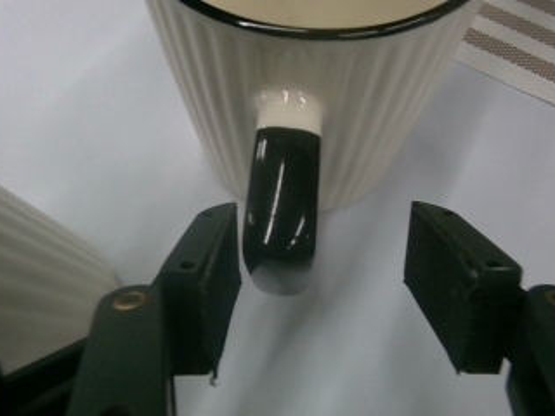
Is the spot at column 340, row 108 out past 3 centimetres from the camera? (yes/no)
yes

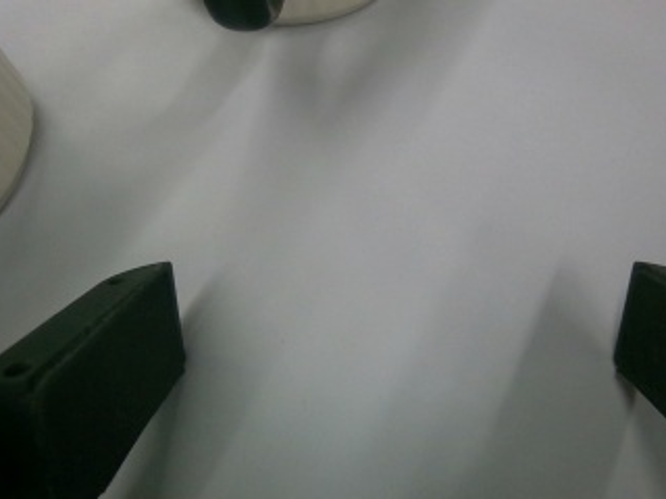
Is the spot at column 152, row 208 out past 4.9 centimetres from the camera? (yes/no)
yes

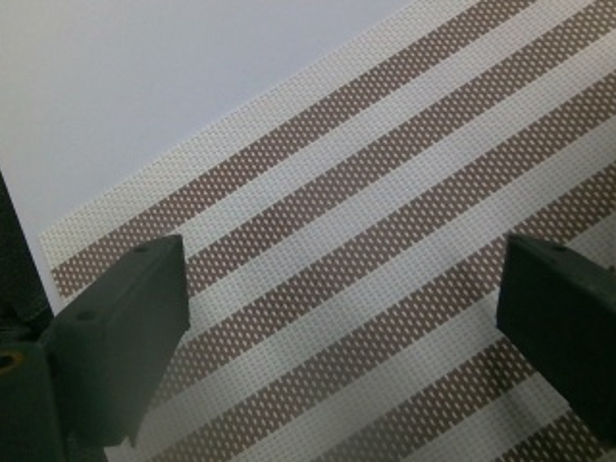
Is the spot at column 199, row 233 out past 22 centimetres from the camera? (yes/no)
no

